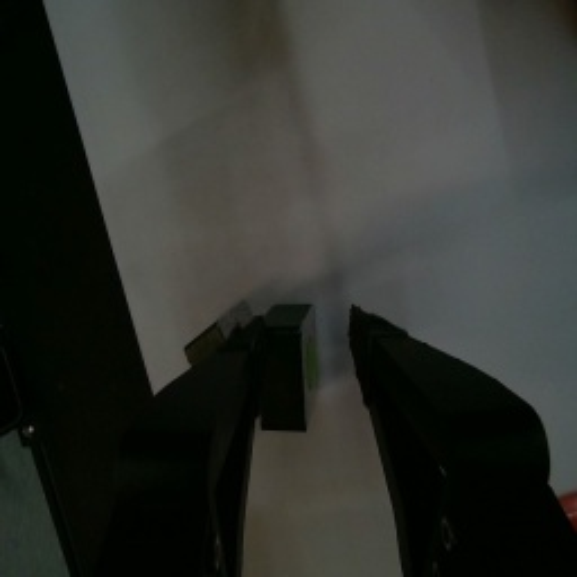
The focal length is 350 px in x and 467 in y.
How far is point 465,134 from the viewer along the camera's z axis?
0.16 metres

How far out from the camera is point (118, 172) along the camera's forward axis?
199 mm

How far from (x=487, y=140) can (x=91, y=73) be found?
0.21 metres

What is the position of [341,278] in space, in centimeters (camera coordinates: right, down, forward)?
(2.6, -0.4, 18.2)

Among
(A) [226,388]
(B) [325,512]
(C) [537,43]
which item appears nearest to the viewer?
(A) [226,388]

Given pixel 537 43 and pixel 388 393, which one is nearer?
pixel 388 393

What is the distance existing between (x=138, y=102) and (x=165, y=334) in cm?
9.8

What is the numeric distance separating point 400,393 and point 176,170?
150 millimetres

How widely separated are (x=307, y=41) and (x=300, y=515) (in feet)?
0.63

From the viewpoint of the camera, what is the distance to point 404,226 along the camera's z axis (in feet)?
0.56

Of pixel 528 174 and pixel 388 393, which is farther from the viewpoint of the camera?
pixel 528 174

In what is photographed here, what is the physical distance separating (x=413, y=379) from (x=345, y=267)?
0.10 metres

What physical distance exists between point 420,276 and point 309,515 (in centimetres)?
12.1

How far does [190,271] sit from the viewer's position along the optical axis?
0.20 meters

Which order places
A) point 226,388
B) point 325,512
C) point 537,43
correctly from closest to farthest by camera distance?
point 226,388 < point 537,43 < point 325,512

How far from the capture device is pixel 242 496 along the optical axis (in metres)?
0.11

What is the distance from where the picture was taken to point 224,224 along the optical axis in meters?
0.19

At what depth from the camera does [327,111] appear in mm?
170

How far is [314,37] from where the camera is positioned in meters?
0.17

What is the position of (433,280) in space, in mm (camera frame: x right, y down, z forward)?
(70, -3, 173)

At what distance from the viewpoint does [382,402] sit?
11.8cm

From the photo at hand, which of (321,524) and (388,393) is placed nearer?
(388,393)

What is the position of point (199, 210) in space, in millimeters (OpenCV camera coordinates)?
(-50, -32, 194)
